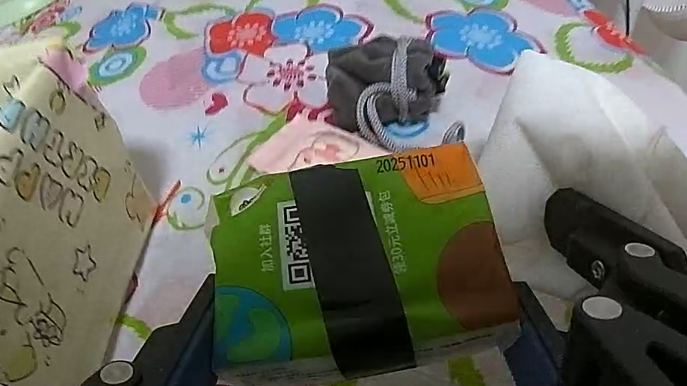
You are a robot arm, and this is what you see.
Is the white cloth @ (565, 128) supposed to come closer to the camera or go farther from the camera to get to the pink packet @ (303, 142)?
Farther
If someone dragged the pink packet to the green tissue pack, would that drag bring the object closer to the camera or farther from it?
Closer
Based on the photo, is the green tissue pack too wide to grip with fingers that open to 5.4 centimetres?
Yep
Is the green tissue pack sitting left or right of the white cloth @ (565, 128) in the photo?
Left
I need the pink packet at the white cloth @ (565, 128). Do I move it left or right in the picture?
Right
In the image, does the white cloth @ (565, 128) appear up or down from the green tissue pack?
Up
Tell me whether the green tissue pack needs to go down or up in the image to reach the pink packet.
Up
